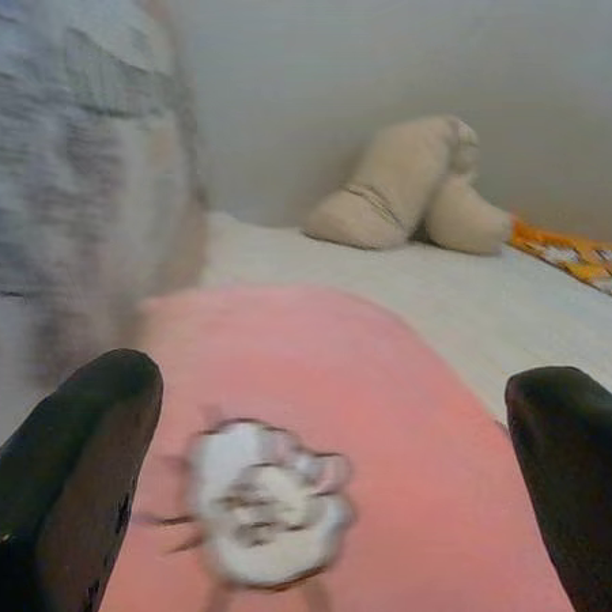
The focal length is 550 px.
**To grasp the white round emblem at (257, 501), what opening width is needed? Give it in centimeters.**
Something like 7.1 centimeters.

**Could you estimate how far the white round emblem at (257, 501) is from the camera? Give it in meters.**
Estimated at 0.234 meters.

